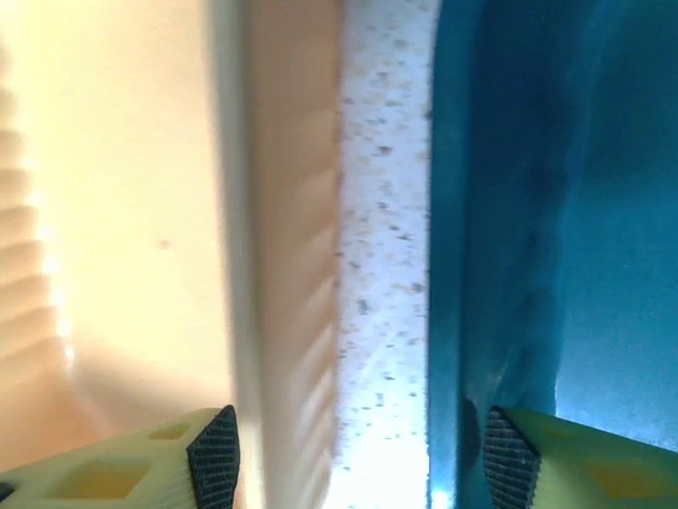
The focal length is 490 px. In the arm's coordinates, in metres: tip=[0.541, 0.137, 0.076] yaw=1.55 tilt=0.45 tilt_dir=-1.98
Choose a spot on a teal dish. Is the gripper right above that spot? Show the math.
Teal dish: pixel (626, 196)
Where the gripper would land: (440, 312)
Gap right in the image: about 0.044 m
Gap up in the image: about 0.039 m
Image right, in the arm's axes = (cos(yaw), sin(yaw)) = (cos(1.55), sin(1.55)) = (0.021, 1.000)
Image up, in the arm's axes = (-sin(yaw), cos(yaw)) = (-1.000, 0.021)
Move = gap right * image right + gap up * image up = 0.044 * (0.021, 1.000) + 0.039 * (-1.000, 0.021) = (-0.038, 0.045) m
Goal = tip + move = (0.541, 0.137) + (-0.038, 0.045) = (0.503, 0.182) m
Length of the move = sqrt((-0.038)^2 + 0.045^2) = 0.059 m
Lined up (within 0.02 m)? 0.059 >= 0.02, so no
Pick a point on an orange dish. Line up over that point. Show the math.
Orange dish: pixel (105, 196)
Where the gripper would land: (440, 312)
Gap right in the image: about -0.134 m
Gap up in the image: about 0.027 m
Image right, in the arm's axes = (cos(yaw), sin(yaw)) = (cos(1.55), sin(1.55)) = (0.021, 1.000)
Image up, in the arm's axes = (-sin(yaw), cos(yaw)) = (-1.000, 0.021)
Move = gap right * image right + gap up * image up = -0.134 * (0.021, 1.000) + 0.027 * (-1.000, 0.021) = (-0.030, -0.133) m
Goal = tip + move = (0.541, 0.137) + (-0.030, -0.133) = (0.511, 0.004) m
Length of the move = sqrt((-0.030)^2 + (-0.133)^2) = 0.136 m
Lined up before moving (within 0.02 m)? 0.136 >= 0.02, so no
